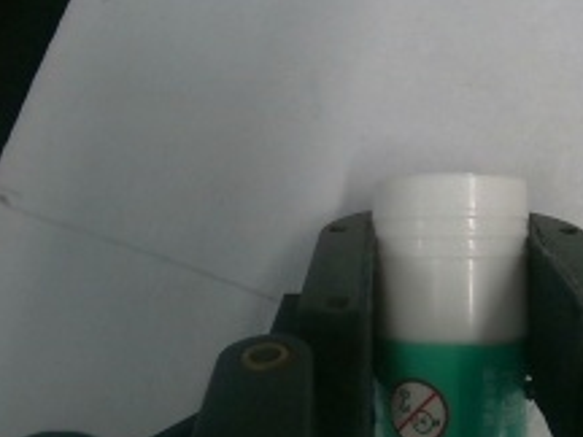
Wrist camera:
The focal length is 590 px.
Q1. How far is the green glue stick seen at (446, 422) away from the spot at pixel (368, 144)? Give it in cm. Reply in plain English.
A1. A straight line from the green glue stick seen at (446, 422) to the spot at pixel (368, 144) would be 6.0 cm long.

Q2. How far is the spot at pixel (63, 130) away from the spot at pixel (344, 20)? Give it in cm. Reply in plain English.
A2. A straight line from the spot at pixel (63, 130) to the spot at pixel (344, 20) would be 6.1 cm long.

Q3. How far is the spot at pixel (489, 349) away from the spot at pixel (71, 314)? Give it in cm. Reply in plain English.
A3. A straight line from the spot at pixel (489, 349) to the spot at pixel (71, 314) would be 8.5 cm long.

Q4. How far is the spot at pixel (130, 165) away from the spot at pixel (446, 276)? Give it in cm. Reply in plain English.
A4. A straight line from the spot at pixel (130, 165) to the spot at pixel (446, 276) would be 7.1 cm long.

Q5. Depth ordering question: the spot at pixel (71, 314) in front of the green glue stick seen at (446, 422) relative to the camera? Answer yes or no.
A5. no

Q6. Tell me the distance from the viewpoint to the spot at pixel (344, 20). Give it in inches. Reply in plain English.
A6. The spot at pixel (344, 20) has a depth from the camera of 4.9 in.

